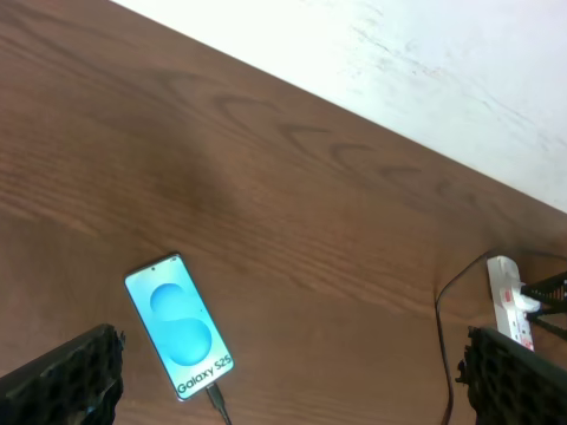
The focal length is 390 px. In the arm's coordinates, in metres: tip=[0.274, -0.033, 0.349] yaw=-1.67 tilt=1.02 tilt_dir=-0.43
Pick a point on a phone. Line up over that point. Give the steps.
Phone: at (177, 322)
Going straight down, the gripper lands at: (119, 393)
Error right in the picture ≈ 0.045 m
Error up in the picture ≈ 0.072 m
Picture right, in the arm's axes = (cos(yaw), sin(yaw)) = (cos(-1.67), sin(-1.67)) = (-0.099, -0.995)
Picture up, in the arm's axes = (-sin(yaw), cos(yaw)) = (0.995, -0.099)
Move = error right × picture right + error up × picture up = 0.045 × (-0.099, -0.995) + 0.072 × (0.995, -0.099) = (0.067, -0.052) m
New position = tip + move = (0.274, -0.033) + (0.067, -0.052) = (0.341, -0.085) m
Length of the move = √(0.067² + (-0.052)²) = 0.085 m
Already lined up (within 0.02 m)? 0.085 ≥ 0.02, so no
